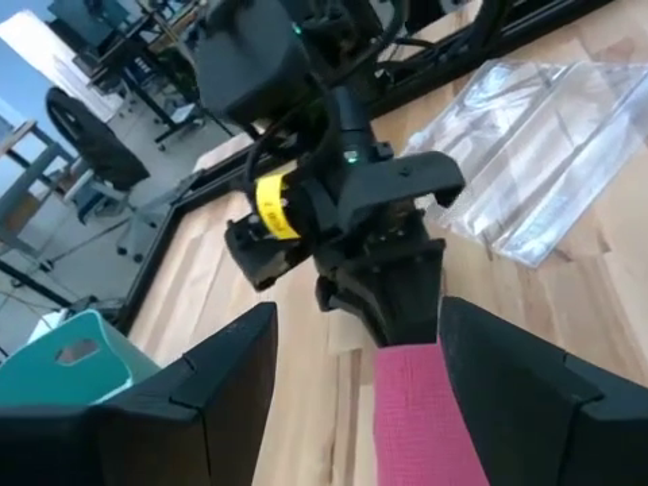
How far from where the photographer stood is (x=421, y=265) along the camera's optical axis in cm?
24.8

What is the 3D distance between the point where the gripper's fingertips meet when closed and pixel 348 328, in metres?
0.249

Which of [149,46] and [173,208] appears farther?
[149,46]

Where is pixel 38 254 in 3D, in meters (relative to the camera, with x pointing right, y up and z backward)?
(-2.619, -0.106, -3.961)

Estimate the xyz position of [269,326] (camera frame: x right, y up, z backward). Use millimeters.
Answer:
(-11, -17, -91)

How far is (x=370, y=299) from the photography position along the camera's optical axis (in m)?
0.254

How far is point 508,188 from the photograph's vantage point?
350mm

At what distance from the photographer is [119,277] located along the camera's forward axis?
313.6cm

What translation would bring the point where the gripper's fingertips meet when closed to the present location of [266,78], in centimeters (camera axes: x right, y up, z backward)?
(-3.8, 10.1, -10.8)

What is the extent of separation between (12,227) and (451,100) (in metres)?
4.466

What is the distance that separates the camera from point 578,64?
1.298 ft

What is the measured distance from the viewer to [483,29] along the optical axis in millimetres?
462

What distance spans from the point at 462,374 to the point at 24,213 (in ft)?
15.935

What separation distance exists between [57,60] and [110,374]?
5228 mm

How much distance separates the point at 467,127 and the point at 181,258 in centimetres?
41.4

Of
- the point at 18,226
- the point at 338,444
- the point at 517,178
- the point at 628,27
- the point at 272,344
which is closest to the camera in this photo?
the point at 272,344

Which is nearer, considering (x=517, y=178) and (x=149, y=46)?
(x=517, y=178)

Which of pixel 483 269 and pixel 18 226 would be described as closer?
pixel 483 269

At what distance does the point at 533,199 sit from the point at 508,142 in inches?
3.04

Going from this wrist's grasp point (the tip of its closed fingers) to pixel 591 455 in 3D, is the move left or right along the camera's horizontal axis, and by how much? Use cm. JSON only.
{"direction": "right", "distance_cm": 2.5}

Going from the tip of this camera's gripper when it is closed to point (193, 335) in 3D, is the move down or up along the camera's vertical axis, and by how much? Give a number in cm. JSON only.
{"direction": "down", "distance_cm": 8.1}

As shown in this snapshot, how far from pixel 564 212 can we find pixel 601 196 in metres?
0.025

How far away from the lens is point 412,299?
24.4 centimetres

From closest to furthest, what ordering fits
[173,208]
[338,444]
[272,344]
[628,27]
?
[272,344], [338,444], [628,27], [173,208]

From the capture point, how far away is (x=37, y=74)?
188.29 inches

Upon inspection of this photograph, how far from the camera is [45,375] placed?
41.9cm

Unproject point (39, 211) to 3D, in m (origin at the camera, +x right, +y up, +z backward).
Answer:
(-2.922, 0.325, -4.446)
